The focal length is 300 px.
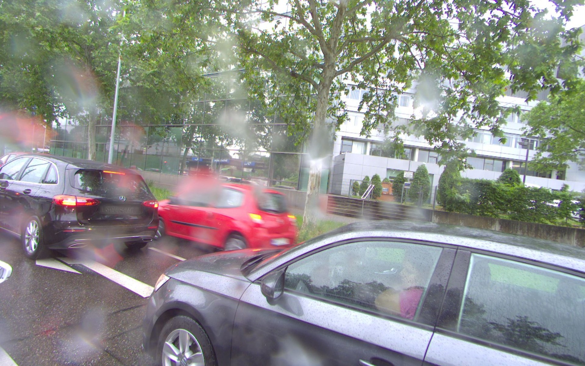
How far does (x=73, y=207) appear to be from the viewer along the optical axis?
432 cm

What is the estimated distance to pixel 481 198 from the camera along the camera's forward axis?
15.2 meters

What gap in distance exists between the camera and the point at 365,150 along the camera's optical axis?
45.5 meters

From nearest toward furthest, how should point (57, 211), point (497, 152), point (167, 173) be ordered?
point (57, 211) < point (167, 173) < point (497, 152)

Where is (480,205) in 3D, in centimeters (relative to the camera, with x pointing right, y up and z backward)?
(945, -69, -1521)

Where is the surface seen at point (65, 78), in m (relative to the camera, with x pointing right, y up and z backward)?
(-12.14, 5.75, -16.00)

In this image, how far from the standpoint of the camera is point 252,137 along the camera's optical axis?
1186 inches

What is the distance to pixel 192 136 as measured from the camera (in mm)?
41038

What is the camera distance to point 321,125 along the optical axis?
32.0ft

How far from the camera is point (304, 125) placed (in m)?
12.1

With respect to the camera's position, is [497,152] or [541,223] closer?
[541,223]

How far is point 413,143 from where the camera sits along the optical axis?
44.3 meters

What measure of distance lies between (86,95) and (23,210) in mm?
15771

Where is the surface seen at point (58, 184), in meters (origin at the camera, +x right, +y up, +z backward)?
(-3.52, 0.09, -4.50)

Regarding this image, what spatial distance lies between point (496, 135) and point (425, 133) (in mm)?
1911

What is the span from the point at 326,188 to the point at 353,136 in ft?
85.6

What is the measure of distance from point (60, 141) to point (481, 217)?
48.4 metres

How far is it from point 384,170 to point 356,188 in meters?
5.31

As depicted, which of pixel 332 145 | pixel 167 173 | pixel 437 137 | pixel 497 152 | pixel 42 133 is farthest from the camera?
pixel 42 133

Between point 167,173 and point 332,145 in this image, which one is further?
point 167,173

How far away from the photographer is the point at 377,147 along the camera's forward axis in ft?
152

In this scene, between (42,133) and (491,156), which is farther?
(42,133)

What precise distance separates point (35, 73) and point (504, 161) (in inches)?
2237
